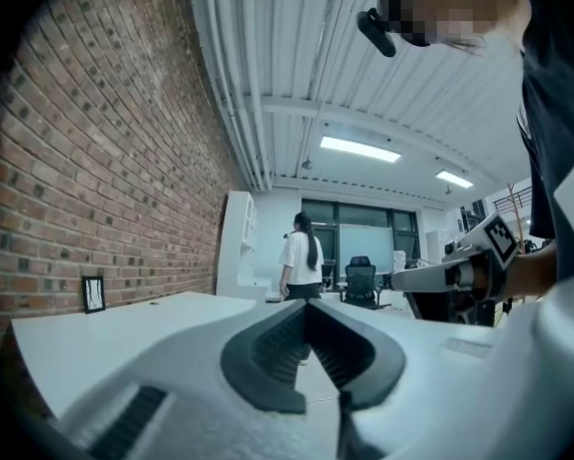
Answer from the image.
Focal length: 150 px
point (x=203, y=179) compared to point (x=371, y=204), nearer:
point (x=203, y=179)
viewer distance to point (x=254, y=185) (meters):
3.08
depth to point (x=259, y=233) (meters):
3.00
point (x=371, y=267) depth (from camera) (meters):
2.27
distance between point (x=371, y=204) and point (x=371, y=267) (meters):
2.07
